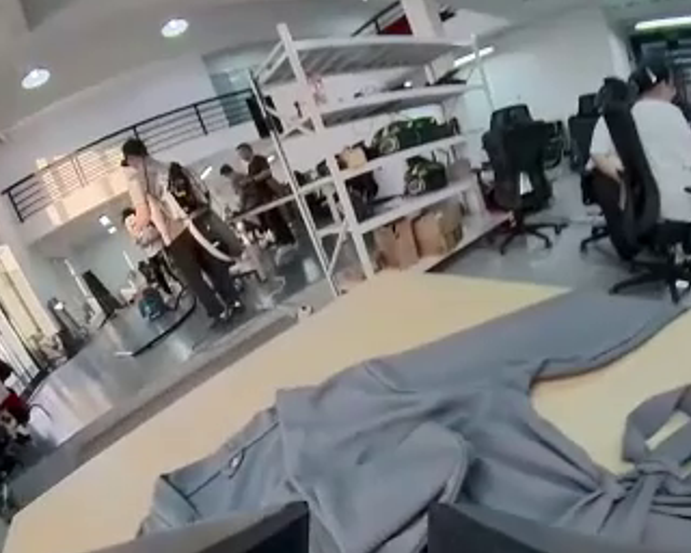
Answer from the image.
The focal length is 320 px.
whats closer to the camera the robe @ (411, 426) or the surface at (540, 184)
The robe @ (411, 426), it seems.
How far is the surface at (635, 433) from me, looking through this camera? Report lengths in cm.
Around 18.6 cm.
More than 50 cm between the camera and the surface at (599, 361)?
Nope
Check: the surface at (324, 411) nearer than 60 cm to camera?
Yep
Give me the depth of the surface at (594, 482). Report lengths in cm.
Somewhere near 16.5 cm.
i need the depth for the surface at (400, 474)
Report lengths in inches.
Around 9.5 in.
